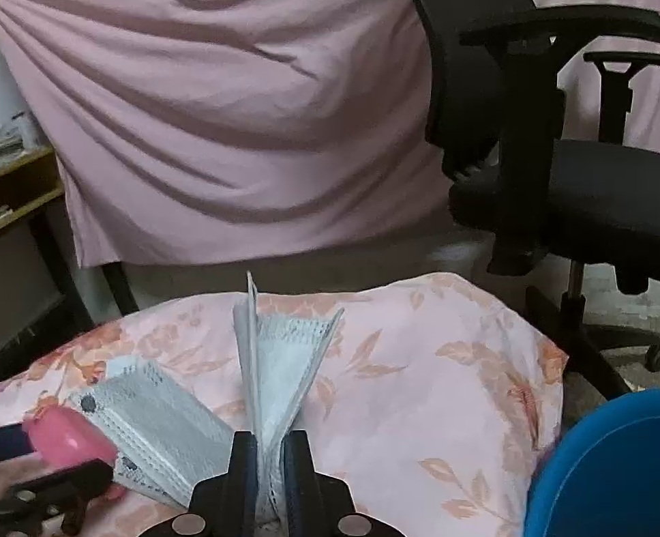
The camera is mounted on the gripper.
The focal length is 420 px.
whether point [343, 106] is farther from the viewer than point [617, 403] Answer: Yes.
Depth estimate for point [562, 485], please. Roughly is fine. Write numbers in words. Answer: Nineteen centimetres.
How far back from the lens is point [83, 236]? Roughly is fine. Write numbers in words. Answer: One hundred eleven centimetres.
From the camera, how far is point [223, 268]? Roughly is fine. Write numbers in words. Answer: One hundred twenty-two centimetres.
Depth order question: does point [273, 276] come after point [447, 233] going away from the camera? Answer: Yes.
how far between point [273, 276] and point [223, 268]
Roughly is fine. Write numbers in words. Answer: Sixteen centimetres.
